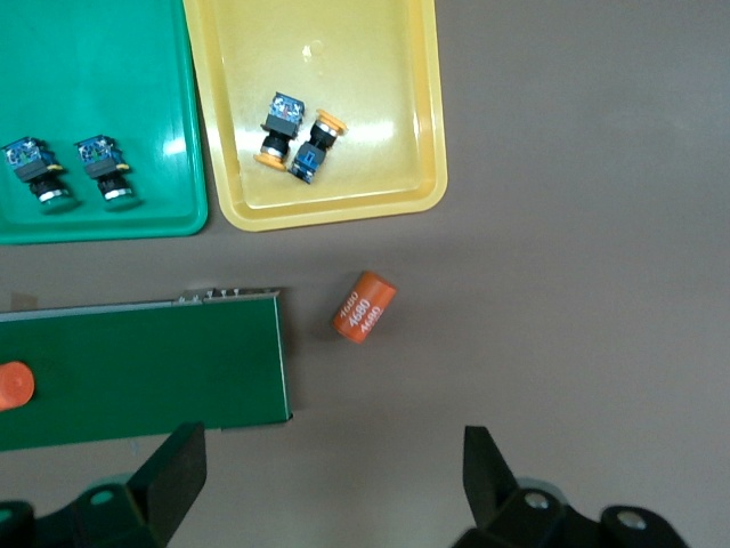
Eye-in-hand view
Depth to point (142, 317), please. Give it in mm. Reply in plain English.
Relative to the camera, point (142, 317) sits at a depth of 471 millimetres.

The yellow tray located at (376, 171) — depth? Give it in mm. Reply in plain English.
The yellow tray located at (376, 171) lies at roughly 537 millimetres from the camera.

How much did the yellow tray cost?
Can't tell from a photo

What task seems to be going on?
Apparently sorting small parts into trays

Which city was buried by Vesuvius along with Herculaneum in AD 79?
Pompeii was buried by the eruption of Vesuvius in AD 79.

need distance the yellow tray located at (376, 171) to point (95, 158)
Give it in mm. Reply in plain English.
Measured in 3D, the distance from the yellow tray located at (376, 171) to point (95, 158) is 313 millimetres.

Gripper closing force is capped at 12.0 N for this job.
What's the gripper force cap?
12.0 N

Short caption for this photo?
Robot workspace with trays and small parts

